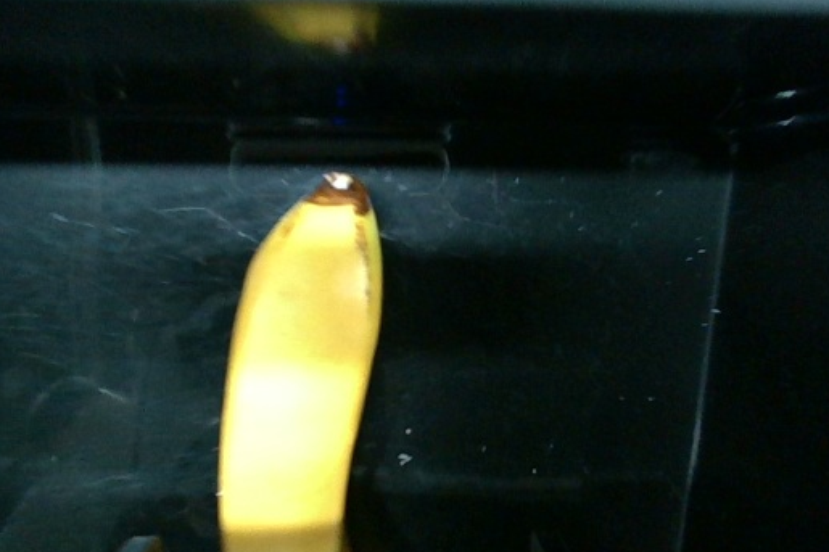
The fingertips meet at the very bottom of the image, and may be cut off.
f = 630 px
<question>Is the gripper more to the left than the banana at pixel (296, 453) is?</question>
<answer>nope</answer>
